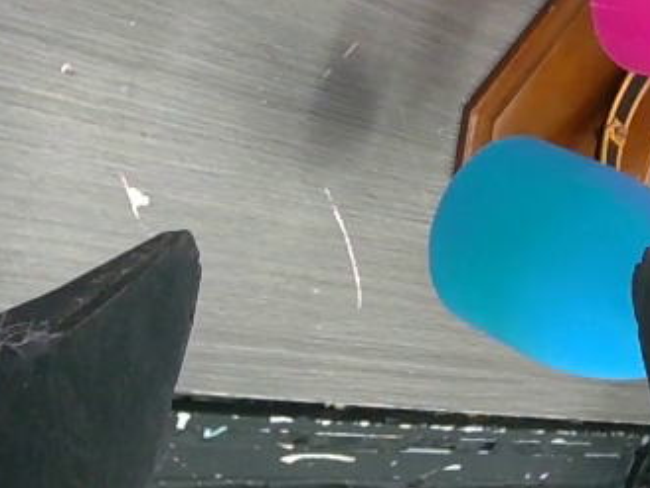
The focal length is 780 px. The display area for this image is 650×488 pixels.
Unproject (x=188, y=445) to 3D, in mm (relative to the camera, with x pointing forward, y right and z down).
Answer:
(446, -72, 108)

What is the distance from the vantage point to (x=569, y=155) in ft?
0.947

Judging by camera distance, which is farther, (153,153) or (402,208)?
(402,208)

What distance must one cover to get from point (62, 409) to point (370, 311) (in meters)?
0.364

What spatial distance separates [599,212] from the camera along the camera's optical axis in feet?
0.865

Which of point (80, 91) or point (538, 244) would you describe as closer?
point (538, 244)

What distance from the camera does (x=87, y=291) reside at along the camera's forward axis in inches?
4.54

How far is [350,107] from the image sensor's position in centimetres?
40.6

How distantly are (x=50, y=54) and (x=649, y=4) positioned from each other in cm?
25.2

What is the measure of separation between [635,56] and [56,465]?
0.928 ft

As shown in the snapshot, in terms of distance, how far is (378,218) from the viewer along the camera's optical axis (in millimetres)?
439

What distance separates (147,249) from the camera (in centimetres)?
13.6

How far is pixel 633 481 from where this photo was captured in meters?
0.620

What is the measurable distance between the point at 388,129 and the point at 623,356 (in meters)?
0.199

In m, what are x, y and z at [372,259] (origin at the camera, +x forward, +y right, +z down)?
(0.447, 0.028, 0.008)

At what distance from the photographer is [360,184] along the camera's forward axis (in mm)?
426

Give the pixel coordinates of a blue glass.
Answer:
(554, 255)

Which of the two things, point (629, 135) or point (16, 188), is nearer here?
point (16, 188)
